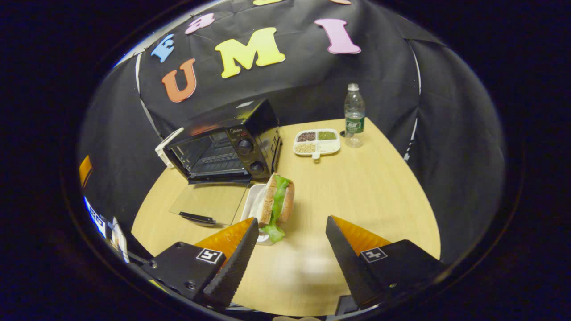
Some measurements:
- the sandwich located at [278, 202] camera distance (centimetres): 20
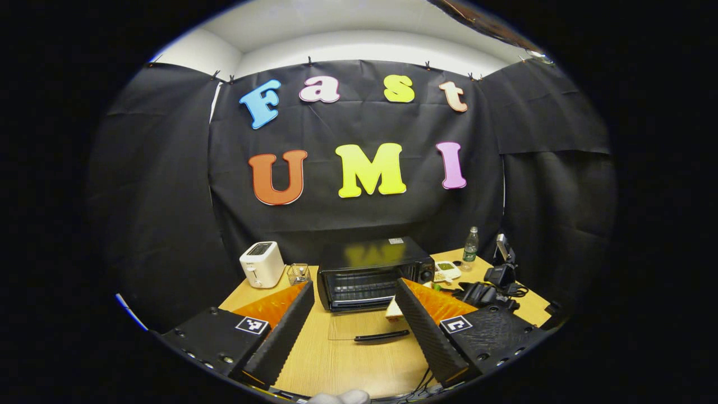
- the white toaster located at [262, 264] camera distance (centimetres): 53
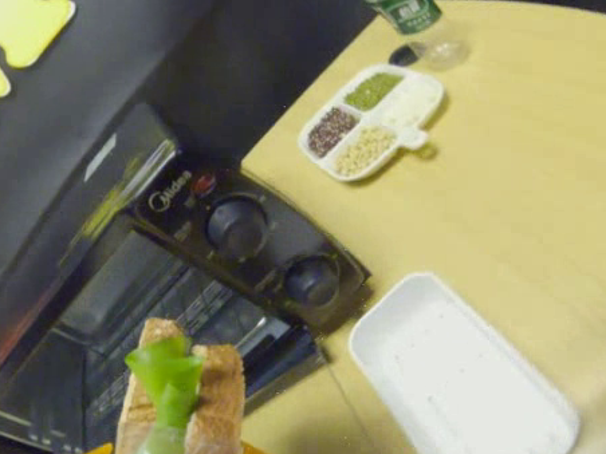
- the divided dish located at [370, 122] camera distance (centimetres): 45
